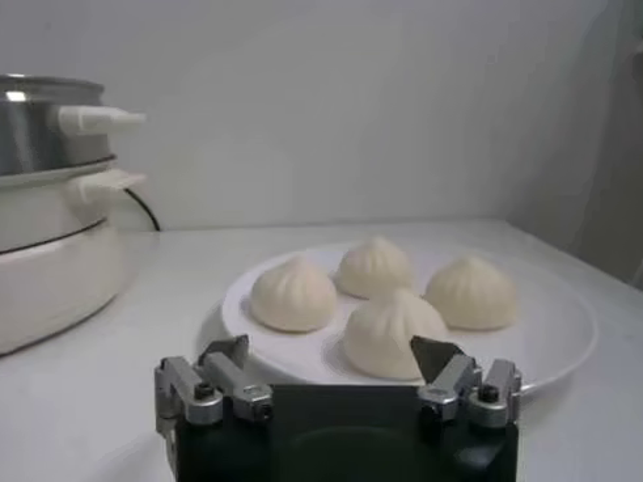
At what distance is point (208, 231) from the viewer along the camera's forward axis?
2.333 ft

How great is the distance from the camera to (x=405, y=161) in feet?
2.342

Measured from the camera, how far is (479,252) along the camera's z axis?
57.6cm

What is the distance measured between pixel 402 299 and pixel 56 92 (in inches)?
12.47

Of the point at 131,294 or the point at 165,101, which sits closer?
the point at 131,294

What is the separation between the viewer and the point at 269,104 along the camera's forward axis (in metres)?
0.673

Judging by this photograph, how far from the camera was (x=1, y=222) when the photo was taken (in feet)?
1.055

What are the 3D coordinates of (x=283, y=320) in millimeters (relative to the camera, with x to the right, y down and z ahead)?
(-32, 66, 358)

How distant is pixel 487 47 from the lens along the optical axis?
66.6 cm

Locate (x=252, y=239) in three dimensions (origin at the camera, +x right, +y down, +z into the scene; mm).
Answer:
(-107, -3, 664)

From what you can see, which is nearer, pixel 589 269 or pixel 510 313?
pixel 510 313

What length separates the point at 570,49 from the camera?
2.211ft

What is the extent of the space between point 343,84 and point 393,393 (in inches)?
23.25

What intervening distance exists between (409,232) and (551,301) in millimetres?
297

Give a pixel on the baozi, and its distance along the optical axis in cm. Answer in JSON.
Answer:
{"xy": [295, 295], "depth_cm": 35.8}

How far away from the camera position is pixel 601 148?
2.389 ft

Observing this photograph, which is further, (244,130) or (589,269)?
(244,130)

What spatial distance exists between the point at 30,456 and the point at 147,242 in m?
0.439
